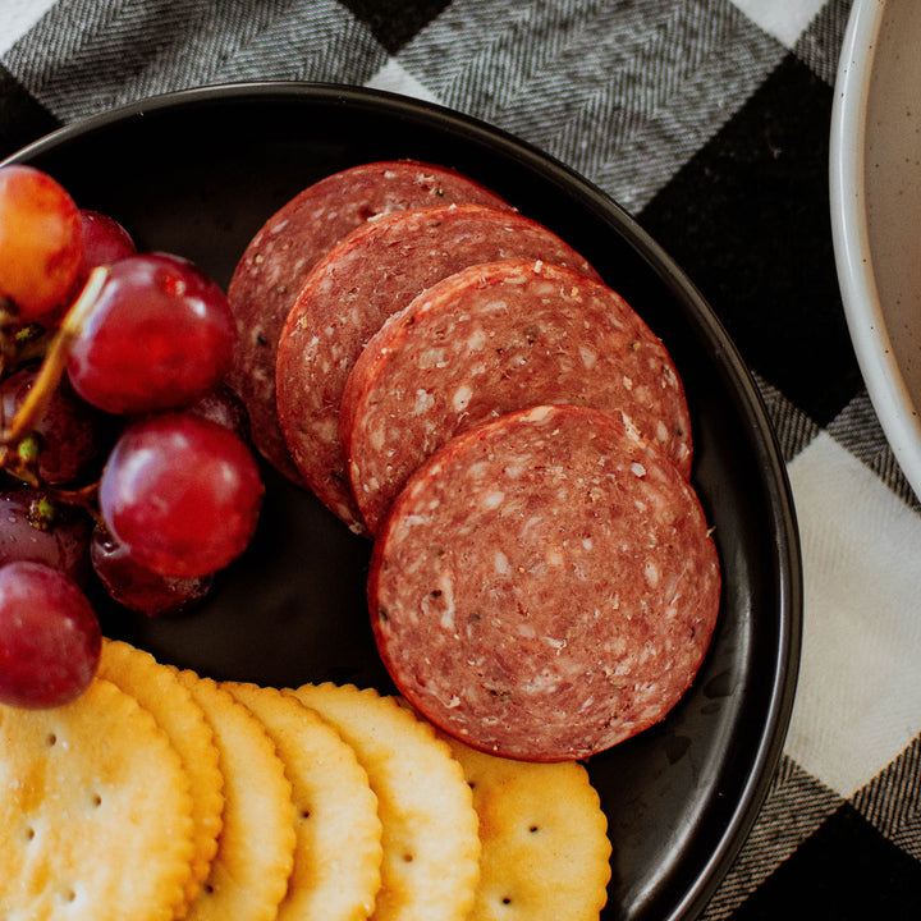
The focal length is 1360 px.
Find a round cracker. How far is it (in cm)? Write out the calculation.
Position in the image: (183, 739)
Edges: (119, 640), (206, 878)
Apparent size = √((206 − 119)² + (878 − 640)²) = 253 px
Real size ≈ 3.9 cm
Distance from the camera = focal length × real size / apparent size = 1360 × 3.9 / 253 = 21.0 cm
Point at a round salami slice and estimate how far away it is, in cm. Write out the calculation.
Position in the image: (545, 585)
Edges: (450, 733), (640, 439)
Apparent size = √((640 − 450)² + (733 − 439)²) = 350 px
Real size ≈ 5.4 cm
Distance from the camera = focal length × real size / apparent size = 1360 × 5.4 / 350 = 21.0 cm
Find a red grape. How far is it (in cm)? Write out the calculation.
Position in the image: (152, 338)
Edges: (86, 399), (212, 282)
Apparent size = √((212 − 86)² + (399 − 282)²) = 172 px
Real size ≈ 2.2 cm
Distance from the camera = focal length × real size / apparent size = 1360 × 2.2 / 172 = 17.4 cm
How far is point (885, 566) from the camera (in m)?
0.242
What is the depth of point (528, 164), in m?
0.224
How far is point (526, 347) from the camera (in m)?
0.211
